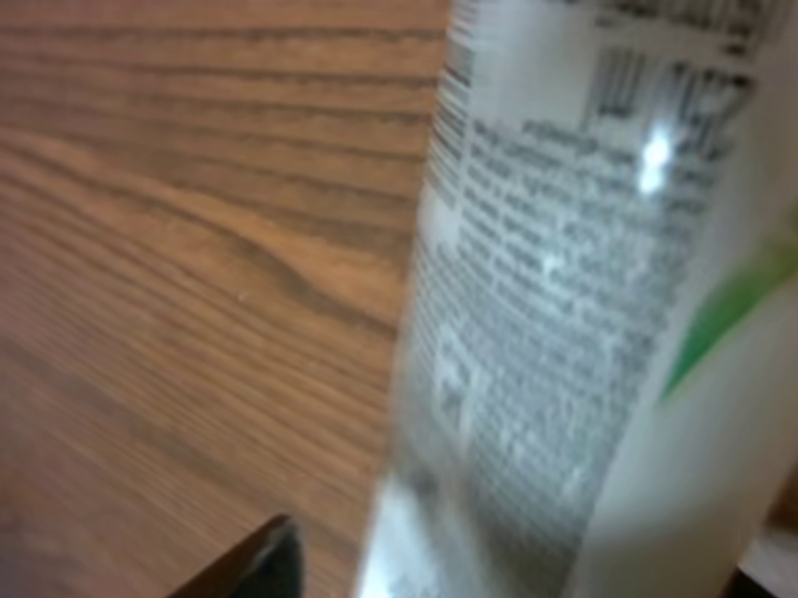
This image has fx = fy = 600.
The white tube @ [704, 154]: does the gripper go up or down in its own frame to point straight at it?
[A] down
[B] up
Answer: B
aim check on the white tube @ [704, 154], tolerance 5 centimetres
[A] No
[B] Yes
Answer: A
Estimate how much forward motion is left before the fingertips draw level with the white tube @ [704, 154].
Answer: 6 millimetres
